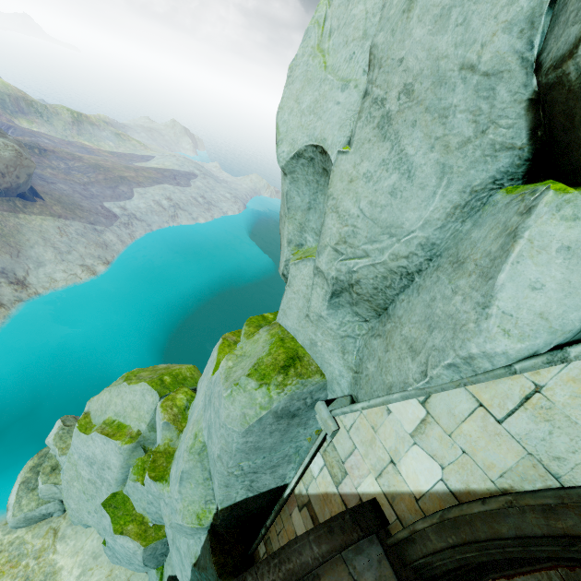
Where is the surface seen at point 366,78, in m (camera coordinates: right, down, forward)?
(0.82, -2.30, 3.20)

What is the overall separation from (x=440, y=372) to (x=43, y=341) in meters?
27.3

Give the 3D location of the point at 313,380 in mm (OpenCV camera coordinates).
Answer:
(371, 1484, 4872)

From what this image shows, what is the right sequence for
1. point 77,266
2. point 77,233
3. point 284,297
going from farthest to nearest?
point 77,233 → point 77,266 → point 284,297

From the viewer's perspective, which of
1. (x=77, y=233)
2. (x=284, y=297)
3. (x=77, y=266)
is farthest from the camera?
(x=77, y=233)

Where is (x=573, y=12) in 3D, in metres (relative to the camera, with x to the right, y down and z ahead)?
(1.58, -1.55, 1.65)

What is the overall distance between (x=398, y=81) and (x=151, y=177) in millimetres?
51776

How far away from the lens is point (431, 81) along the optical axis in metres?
2.49

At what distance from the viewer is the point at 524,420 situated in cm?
212

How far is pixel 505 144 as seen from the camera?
2.26m

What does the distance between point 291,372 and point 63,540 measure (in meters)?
14.3

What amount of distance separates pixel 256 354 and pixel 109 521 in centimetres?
963

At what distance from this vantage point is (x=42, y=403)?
20.4 metres

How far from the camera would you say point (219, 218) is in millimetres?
49584

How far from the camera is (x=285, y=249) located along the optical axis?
5478 millimetres

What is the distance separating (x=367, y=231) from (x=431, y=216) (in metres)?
0.74

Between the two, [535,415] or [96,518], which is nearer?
[535,415]

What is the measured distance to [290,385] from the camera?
15.5 ft

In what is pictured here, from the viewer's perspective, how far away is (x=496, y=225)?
2.34m

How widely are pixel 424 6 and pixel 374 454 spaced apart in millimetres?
4308

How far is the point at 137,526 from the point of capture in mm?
9685

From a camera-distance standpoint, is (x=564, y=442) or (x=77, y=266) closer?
(x=564, y=442)
